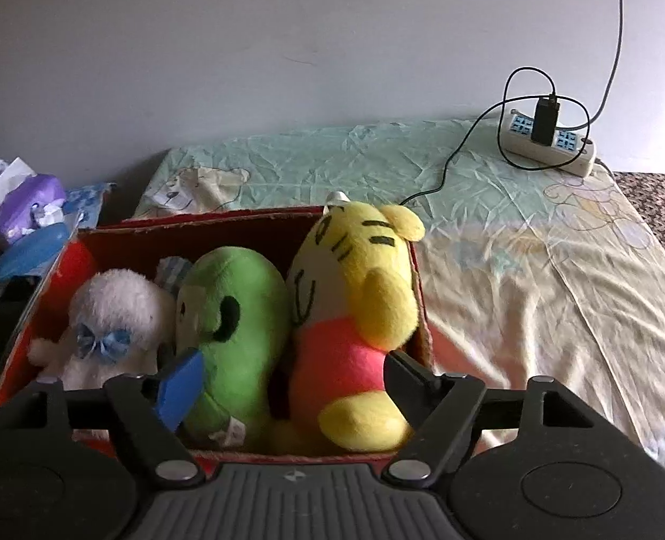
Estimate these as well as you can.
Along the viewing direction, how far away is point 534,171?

53.8 cm

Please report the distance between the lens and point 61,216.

53.6 cm

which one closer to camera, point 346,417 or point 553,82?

Point 346,417

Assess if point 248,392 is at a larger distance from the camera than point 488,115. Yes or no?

No

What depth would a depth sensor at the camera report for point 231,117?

63.2 cm

